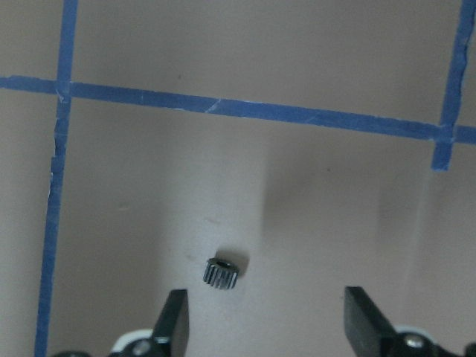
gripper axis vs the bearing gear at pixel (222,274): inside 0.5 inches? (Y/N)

N

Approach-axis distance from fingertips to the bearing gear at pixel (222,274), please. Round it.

approximately 6 centimetres

